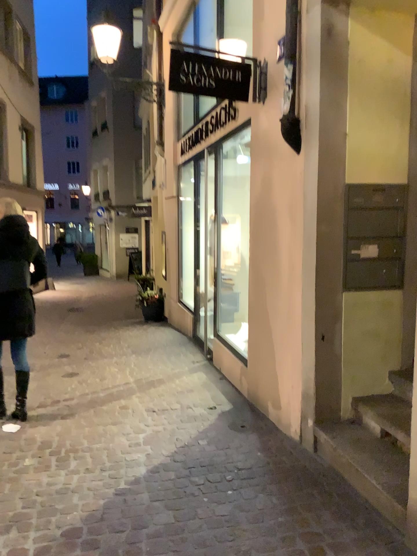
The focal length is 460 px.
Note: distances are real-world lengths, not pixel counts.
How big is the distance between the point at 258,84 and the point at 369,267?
1640 millimetres

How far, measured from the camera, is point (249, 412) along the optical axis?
372 centimetres

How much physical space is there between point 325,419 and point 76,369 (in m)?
2.94

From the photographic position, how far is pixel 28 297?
3.62 m

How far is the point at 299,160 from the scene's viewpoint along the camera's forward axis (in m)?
2.92

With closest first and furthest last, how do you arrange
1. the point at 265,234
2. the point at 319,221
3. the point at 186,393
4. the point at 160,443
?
the point at 319,221 → the point at 160,443 → the point at 265,234 → the point at 186,393

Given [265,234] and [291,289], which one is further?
[265,234]

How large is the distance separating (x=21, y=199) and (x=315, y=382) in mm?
2667

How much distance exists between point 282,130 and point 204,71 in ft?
2.73

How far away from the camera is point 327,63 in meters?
2.69

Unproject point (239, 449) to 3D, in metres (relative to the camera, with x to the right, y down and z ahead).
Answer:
(0.21, 1.17, 3.05)

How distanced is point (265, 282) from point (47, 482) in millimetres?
1958

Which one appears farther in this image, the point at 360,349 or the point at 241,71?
the point at 241,71

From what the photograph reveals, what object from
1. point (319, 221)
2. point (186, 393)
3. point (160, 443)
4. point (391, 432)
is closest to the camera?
point (391, 432)

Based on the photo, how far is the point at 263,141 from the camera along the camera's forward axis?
11.0 ft

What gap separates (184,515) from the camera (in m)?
2.31

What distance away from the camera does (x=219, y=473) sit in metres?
2.73

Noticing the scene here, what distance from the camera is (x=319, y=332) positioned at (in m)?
2.91

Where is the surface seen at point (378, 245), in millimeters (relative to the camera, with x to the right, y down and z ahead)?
(1068, -166, 2891)

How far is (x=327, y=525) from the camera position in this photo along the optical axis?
220 centimetres

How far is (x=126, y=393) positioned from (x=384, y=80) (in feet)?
10.7

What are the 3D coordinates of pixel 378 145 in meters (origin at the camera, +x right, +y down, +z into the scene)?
(1.04, -0.77, 2.82)

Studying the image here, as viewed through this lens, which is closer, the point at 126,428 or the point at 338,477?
the point at 338,477
